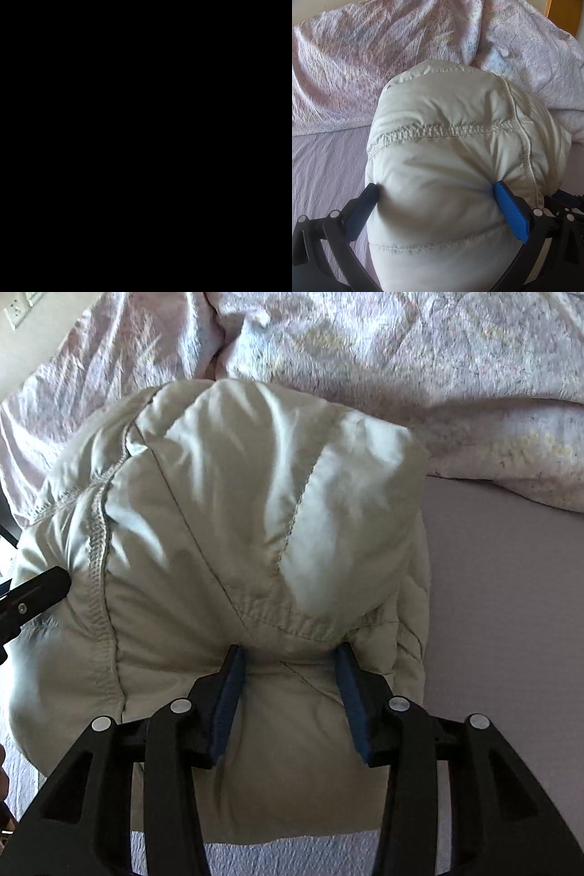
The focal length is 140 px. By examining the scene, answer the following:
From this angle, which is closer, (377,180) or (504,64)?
(377,180)

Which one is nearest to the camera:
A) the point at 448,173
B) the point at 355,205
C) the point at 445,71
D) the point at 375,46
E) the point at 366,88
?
the point at 355,205

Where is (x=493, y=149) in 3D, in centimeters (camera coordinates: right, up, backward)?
(4.7, -0.3, -11.0)

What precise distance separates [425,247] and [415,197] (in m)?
0.038

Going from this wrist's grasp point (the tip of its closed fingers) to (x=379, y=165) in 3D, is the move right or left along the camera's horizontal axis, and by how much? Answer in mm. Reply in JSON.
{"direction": "left", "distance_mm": 46}

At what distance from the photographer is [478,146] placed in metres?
0.109

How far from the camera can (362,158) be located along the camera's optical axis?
216 mm

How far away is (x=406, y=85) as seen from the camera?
128 mm

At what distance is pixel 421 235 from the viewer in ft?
0.263

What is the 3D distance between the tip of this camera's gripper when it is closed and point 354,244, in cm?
15.8

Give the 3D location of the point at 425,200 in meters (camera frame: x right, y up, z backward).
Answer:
(-0.008, -0.037, -0.089)

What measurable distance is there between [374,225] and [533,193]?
0.140 meters

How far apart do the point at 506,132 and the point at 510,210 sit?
0.067 m

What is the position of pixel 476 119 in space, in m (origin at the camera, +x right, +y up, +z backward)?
(0.033, 0.022, -0.113)

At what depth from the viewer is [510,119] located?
0.117 meters

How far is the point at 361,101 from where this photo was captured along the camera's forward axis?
0.233m

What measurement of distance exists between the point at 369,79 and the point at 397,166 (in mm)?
195

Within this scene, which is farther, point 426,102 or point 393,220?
point 426,102

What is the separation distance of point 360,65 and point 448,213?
0.255 m

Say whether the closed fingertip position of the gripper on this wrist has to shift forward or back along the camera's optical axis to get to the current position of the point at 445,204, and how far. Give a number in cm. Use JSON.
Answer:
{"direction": "back", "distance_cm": 4.1}

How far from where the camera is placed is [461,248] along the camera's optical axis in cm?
7.8

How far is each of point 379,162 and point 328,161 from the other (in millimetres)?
188

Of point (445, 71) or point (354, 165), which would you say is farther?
point (354, 165)

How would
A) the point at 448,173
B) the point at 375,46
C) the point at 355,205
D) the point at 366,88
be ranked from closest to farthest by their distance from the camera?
the point at 355,205, the point at 448,173, the point at 375,46, the point at 366,88

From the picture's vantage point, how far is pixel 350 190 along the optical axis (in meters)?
0.180

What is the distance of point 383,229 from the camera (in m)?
0.085

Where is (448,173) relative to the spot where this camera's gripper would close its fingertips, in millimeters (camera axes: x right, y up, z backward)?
(9, 15, 34)
